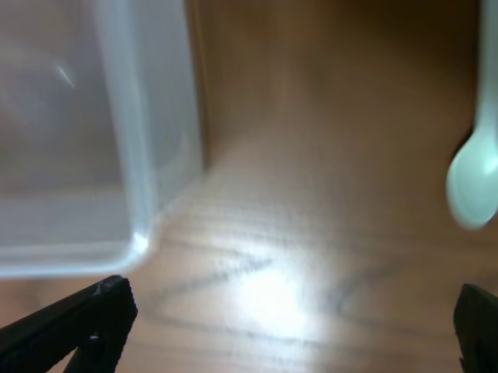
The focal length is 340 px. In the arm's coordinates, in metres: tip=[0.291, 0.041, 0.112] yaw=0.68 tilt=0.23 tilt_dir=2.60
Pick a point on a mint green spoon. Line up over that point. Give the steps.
Mint green spoon: pixel (482, 164)
Going straight down, the gripper lands at: (306, 197)
Error right in the image ≈ 0.103 m
Error up in the image ≈ 0.026 m
Image right, in the arm's axes = (cos(yaw), sin(yaw)) = (cos(0.68), sin(0.68)) = (0.778, 0.629)
Image up, in the arm's axes = (-sin(yaw), cos(yaw)) = (-0.629, 0.778)
Move = error right × image right + error up × image up = 0.103 × (0.778, 0.629) + 0.026 × (-0.629, 0.778) = (0.064, 0.085) m
Goal = tip + move = (0.291, 0.041) + (0.064, 0.085) = (0.355, 0.126) m
Length of the move = √(0.064² + 0.085²) = 0.106 m
Lined up before the move (within 0.02 m)? 0.106 ≥ 0.02, so no
